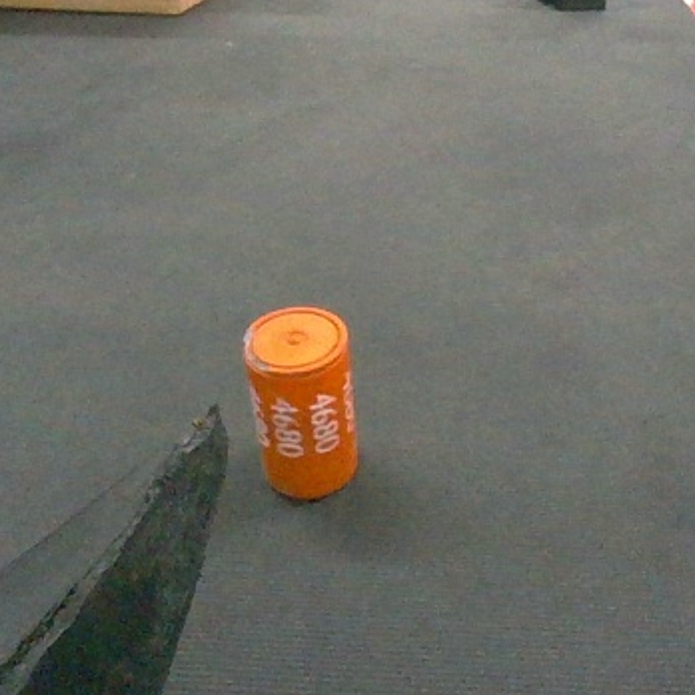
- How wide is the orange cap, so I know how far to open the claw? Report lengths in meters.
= 0.045
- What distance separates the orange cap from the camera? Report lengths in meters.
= 0.342
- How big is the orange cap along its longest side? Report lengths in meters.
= 0.090
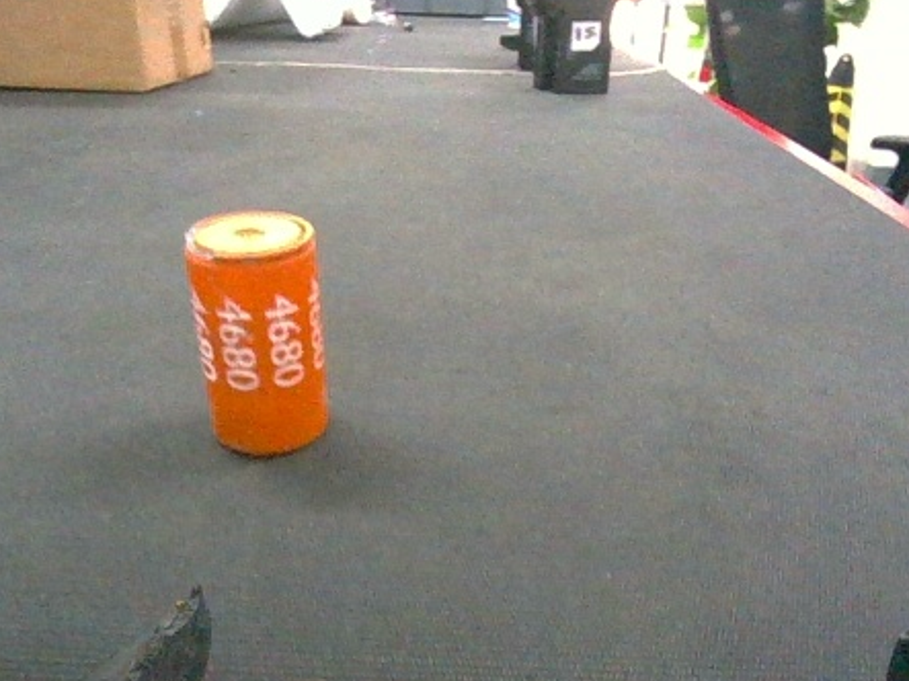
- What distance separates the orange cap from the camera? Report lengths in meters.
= 0.293
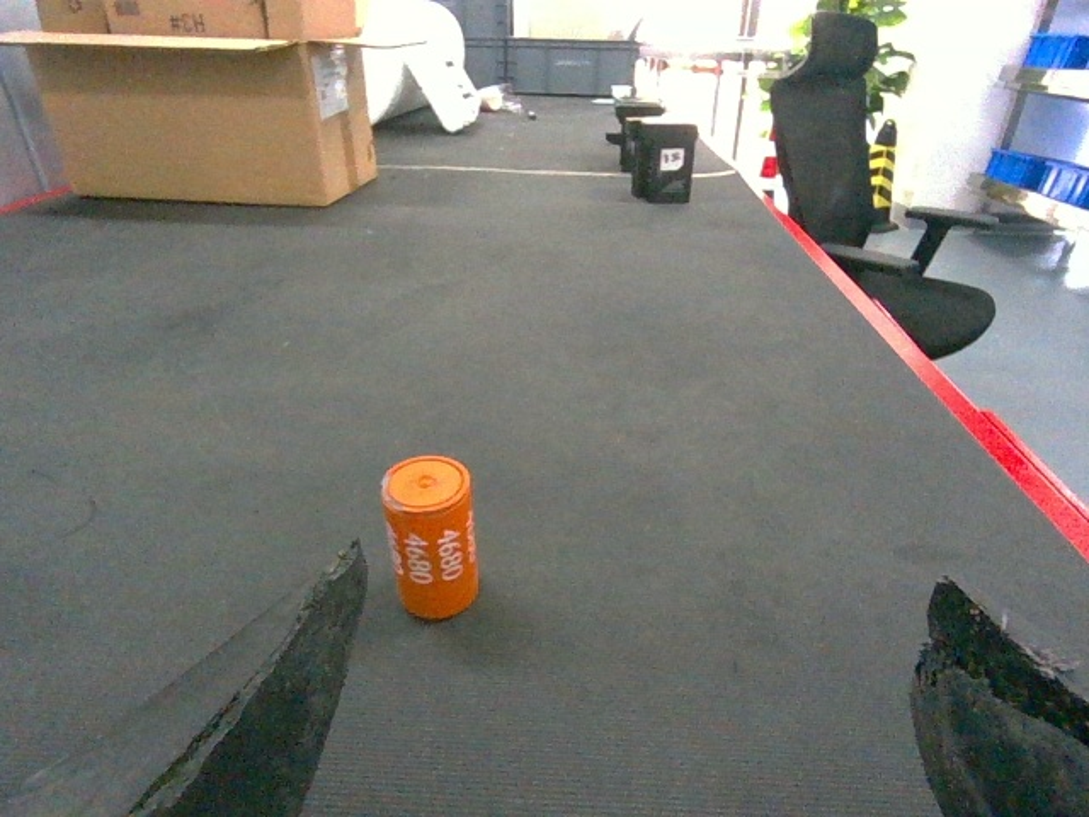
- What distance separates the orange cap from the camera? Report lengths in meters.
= 0.342
